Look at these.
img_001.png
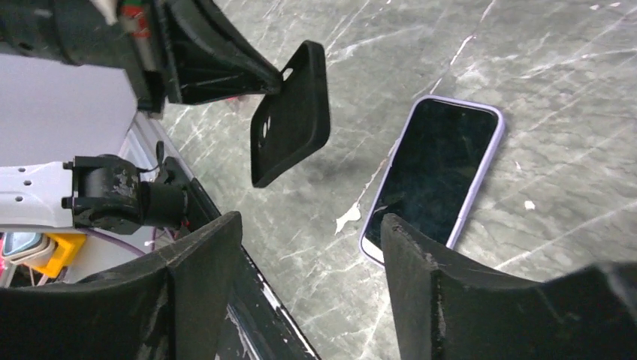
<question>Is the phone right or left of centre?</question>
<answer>right</answer>
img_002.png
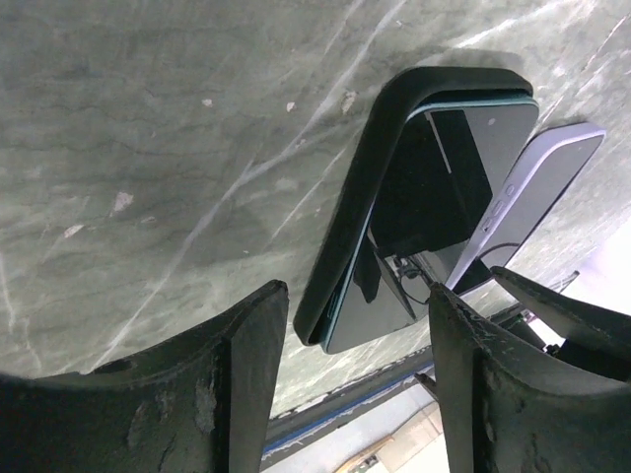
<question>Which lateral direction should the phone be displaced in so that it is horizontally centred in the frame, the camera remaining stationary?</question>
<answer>left</answer>
